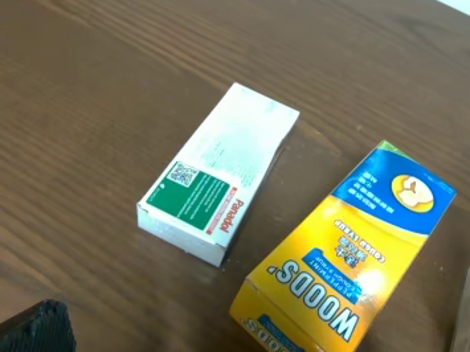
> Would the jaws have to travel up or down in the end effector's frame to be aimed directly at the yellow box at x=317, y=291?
down
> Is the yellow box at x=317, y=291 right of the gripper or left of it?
right
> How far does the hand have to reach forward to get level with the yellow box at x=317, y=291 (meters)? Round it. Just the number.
0.08
